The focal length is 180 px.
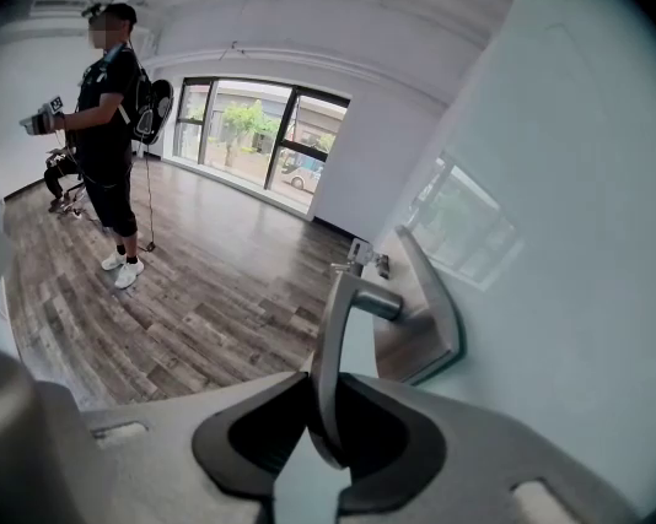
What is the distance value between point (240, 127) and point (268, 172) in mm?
987

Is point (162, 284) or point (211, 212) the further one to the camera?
point (211, 212)

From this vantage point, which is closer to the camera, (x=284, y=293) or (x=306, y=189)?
(x=284, y=293)

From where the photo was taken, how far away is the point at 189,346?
0.85 m

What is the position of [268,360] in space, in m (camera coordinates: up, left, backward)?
(-0.585, 0.358, -0.992)

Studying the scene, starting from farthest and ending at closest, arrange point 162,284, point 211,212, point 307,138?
point 307,138
point 211,212
point 162,284

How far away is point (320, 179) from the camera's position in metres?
2.45

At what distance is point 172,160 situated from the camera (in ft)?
9.05

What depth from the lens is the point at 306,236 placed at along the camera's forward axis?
7.567 feet

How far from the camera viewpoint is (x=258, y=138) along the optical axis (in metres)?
2.63

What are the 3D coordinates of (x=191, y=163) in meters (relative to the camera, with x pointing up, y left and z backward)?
(1.904, 2.539, -2.852)

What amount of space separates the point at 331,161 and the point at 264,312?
204.9cm

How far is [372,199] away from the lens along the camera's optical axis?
2.33 metres

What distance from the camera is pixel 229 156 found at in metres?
2.88

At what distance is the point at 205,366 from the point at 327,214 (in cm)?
227.9

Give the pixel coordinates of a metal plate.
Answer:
[425,323]

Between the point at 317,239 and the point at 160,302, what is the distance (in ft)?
5.78

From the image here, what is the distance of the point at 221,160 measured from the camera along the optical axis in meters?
2.93
